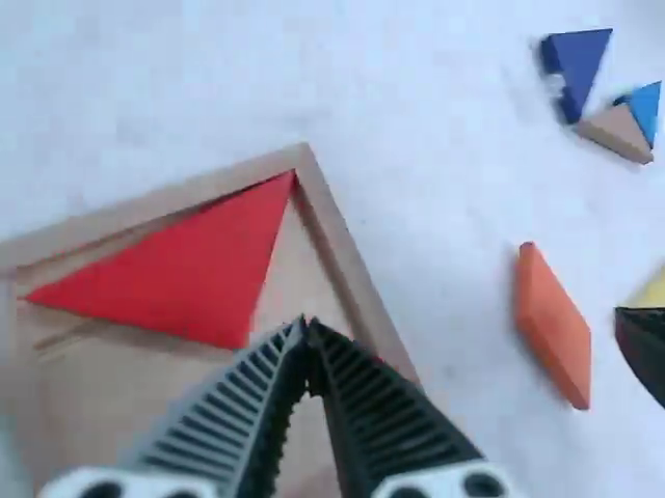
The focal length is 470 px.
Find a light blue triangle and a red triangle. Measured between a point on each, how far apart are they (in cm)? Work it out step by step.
Light blue triangle: at (646, 108), depth ≈ 22.5 cm
Red triangle: at (176, 276), depth ≈ 14.9 cm
Gap across the image ≈ 21.4 cm
Depth gap = 22.5 - 14.9 = 7.6 cm
Straight-line distance = √(gap across the image² + depth gap²) = √(21.4² + 7.6²) = 22.7 cm
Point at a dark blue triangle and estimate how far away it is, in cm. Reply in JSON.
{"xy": [577, 61], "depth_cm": 21.7}
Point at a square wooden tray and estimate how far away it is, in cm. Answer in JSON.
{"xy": [347, 265], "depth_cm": 17.0}
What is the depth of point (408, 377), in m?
0.170
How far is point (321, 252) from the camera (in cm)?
16.9
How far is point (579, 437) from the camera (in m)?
0.189
